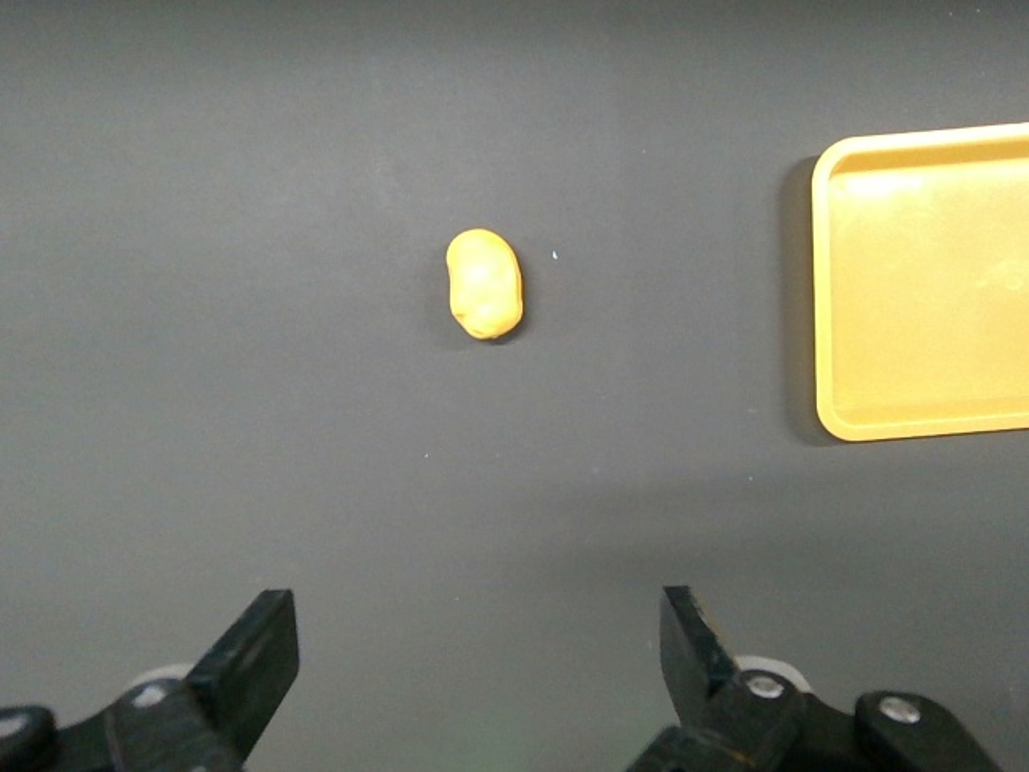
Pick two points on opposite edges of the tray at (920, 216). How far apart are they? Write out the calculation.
True size: about 26.2 cm
Opposite edges: (919, 133), (925, 435)
Size in the image = sqrt((925 - 919)^2 + (435 - 133)^2) = 302 px
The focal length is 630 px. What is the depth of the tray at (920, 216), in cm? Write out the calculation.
Depth = focal length * true size / size in the image = 630 * 26.2 / 302 = 54.7 cm
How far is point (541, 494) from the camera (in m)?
0.596
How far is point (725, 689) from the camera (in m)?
0.107
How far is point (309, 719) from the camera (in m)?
0.628
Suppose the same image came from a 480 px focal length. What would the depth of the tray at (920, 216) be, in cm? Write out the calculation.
Depth = focal length * true size / size in the image = 480 * 26.2 / 302 = 41.6 cm
